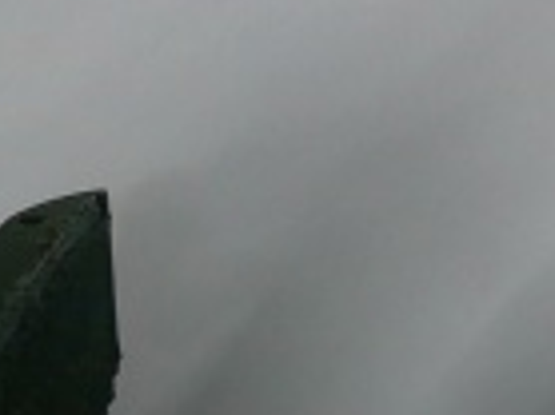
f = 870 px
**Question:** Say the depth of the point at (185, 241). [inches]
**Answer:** 5.3 inches.

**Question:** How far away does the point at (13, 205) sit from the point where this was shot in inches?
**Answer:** 5.5 inches.

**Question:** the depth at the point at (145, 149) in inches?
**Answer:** 5.6 inches.

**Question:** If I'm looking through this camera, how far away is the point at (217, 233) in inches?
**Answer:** 5.4 inches.

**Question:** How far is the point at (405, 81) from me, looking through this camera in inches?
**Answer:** 5.7 inches.

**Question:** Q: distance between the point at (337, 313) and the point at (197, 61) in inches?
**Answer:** 1.9 inches.

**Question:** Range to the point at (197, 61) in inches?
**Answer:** 5.8 inches.

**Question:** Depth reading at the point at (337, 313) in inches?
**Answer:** 5.1 inches.

